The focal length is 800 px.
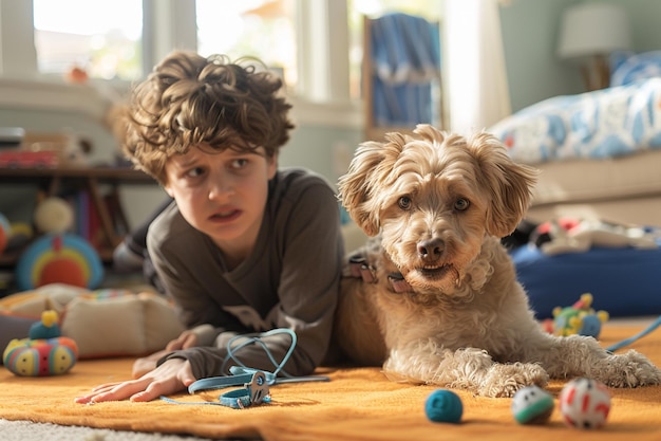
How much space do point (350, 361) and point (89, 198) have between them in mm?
2691

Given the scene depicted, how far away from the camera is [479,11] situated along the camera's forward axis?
6227mm

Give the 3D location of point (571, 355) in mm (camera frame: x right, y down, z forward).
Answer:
(539, 302, 1788)

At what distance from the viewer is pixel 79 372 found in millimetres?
2371

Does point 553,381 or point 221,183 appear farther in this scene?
point 221,183

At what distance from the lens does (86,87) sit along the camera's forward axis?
190 inches

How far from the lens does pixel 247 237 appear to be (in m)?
2.32

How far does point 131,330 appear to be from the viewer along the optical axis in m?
2.71

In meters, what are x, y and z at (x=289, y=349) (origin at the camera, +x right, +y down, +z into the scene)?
(-0.10, 0.33, 2.04)

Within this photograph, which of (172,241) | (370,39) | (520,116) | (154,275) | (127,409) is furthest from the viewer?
(370,39)

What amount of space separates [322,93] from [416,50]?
0.79 metres

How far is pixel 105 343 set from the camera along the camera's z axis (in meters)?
2.69

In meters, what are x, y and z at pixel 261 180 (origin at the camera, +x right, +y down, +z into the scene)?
(-0.19, -0.11, 2.24)

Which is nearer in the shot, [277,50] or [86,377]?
[86,377]

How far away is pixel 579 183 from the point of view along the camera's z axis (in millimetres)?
4477

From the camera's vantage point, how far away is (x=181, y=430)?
142 cm

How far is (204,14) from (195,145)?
12.6ft

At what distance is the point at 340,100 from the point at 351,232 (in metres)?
2.94

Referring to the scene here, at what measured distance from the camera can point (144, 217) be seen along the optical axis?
518 centimetres

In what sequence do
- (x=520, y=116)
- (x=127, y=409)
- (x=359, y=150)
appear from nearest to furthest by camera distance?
(x=127, y=409), (x=359, y=150), (x=520, y=116)

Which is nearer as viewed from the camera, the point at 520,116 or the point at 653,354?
the point at 653,354

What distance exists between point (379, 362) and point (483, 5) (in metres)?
4.63

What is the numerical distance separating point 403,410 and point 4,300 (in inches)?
81.7
